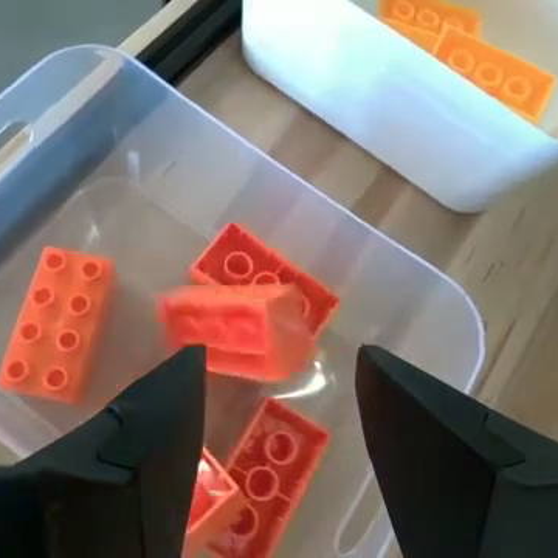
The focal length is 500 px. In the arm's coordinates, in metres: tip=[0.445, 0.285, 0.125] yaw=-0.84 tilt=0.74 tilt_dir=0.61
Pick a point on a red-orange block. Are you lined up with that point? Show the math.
Red-orange block: pixel (276, 458)
Going straight down, the gripper lands at: (236, 431)
Error right in the image ≈ 0.014 m
Error up in the image ≈ -0.013 m
Image right, in the arm's axes = (cos(yaw), sin(yaw)) = (cos(-0.84), sin(-0.84)) = (0.667, -0.745)
Image up, in the arm's axes = (-sin(yaw), cos(yaw)) = (0.745, 0.667)
Move = error right · image right + error up · image up = 0.014 · (0.667, -0.745) + (-0.013) · (0.745, 0.667) = (0.000, -0.019) m
Goal = tip + move = (0.445, 0.285) + (0.000, -0.019) = (0.445, 0.266) m
Distance to move = √(0.000² + (-0.019)²) = 0.019 m
Lined up (within 0.02 m)? 0.019 < 0.02, so yes
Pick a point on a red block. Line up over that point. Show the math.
Red block: pixel (242, 320)
Going straight down, the gripper lands at: (236, 431)
Error right in the image ≈ -0.002 m
Error up in the image ≈ 0.038 m
Image right, in the arm's axes = (cos(yaw), sin(yaw)) = (cos(-0.84), sin(-0.84)) = (0.667, -0.745)
Image up, in the arm's axes = (-sin(yaw), cos(yaw)) = (0.745, 0.667)
Move = error right · image right + error up · image up = -0.002 · (0.667, -0.745) + 0.038 · (0.745, 0.667) = (0.027, 0.027) m
Goal = tip + move = (0.445, 0.285) + (0.027, 0.027) = (0.472, 0.312) m
Distance to move = √(0.027² + 0.027²) = 0.038 m
Already lined up (within 0.02 m)? 0.038 ≥ 0.02, so no
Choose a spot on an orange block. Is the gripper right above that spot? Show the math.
Orange block: pixel (45, 371)
Going straight down, the gripper lands at: (236, 431)
Error right in the image ≈ -0.082 m
Error up in the image ≈ 0.021 m
Image right, in the arm's axes = (cos(yaw), sin(yaw)) = (cos(-0.84), sin(-0.84)) = (0.667, -0.745)
Image up, in the arm's axes = (-sin(yaw), cos(yaw)) = (0.745, 0.667)
Move = error right · image right + error up · image up = -0.082 · (0.667, -0.745) + 0.021 · (0.745, 0.667) = (-0.039, 0.075) m
Goal = tip + move = (0.445, 0.285) + (-0.039, 0.075) = (0.406, 0.360) m
Distance to move = √((-0.039)² + 0.075²) = 0.085 m
Lined up (within 0.02 m)? 0.085 ≥ 0.02, so no
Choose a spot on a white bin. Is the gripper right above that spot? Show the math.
White bin: pixel (442, 132)
Going straight down, the gripper lands at: (236, 431)
Error right in the image ≈ 0.096 m
Error up in the image ≈ 0.139 m
Image right, in the arm's axes = (cos(yaw), sin(yaw)) = (cos(-0.84), sin(-0.84)) = (0.667, -0.745)
Image up, in the arm's axes = (-sin(yaw), cos(yaw)) = (0.745, 0.667)
Move = error right · image right + error up · image up = 0.096 · (0.667, -0.745) + 0.139 · (0.745, 0.667) = (0.168, 0.021) m
Goal = tip + move = (0.445, 0.285) + (0.168, 0.021) = (0.613, 0.306) m
Distance to move = √(0.168² + 0.021²) = 0.169 m
Lined up (within 0.02 m)? 0.169 ≥ 0.02, so no
